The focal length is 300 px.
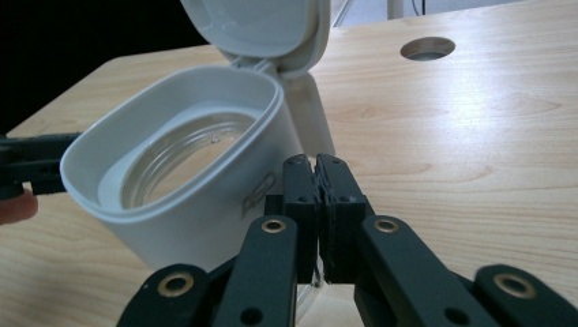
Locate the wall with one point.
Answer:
[205,205]

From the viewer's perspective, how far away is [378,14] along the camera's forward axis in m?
2.121

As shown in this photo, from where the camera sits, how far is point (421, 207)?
6.72 inches

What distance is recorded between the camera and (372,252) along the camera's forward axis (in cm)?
6.3

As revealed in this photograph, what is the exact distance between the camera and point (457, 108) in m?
0.222

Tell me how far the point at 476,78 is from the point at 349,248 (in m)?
0.234

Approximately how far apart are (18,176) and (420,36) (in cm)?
34.9

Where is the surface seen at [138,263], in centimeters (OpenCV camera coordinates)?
(-10.0, 6.7, 19.7)

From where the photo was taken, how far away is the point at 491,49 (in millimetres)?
264

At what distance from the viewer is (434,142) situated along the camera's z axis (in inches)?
8.05

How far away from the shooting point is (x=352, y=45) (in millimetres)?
342

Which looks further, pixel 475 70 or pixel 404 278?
pixel 475 70

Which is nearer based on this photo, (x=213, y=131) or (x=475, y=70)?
(x=213, y=131)

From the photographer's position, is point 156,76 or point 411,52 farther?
point 156,76

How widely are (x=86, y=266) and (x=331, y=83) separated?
255 millimetres

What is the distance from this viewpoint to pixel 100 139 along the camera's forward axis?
0.371ft

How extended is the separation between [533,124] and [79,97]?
0.563 metres

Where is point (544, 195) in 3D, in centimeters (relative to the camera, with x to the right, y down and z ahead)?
(13.7, 1.7, 15.7)
